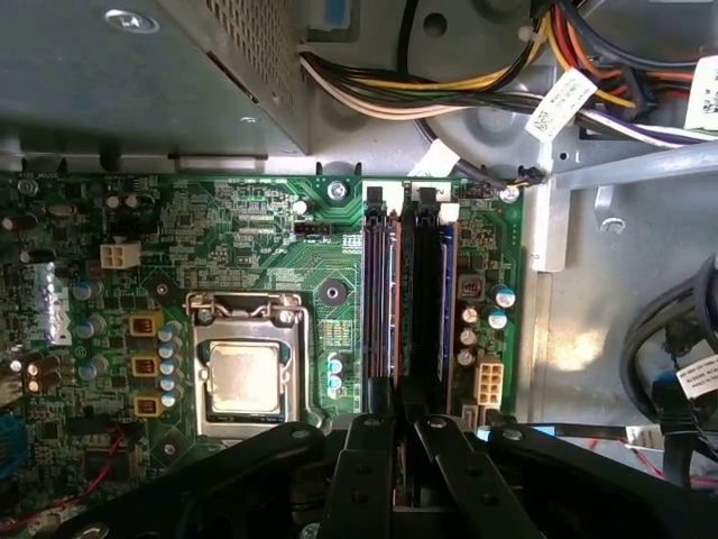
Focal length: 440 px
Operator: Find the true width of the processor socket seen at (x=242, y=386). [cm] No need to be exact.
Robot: Probably around 3cm.
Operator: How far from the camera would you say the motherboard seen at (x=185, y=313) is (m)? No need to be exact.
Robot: Roughly 0.19m from the viewpoint.
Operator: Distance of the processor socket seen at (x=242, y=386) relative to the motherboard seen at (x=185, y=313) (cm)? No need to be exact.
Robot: Somewhere around 4cm.
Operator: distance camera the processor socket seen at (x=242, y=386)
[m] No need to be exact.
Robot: Roughly 0.19m from the viewpoint.
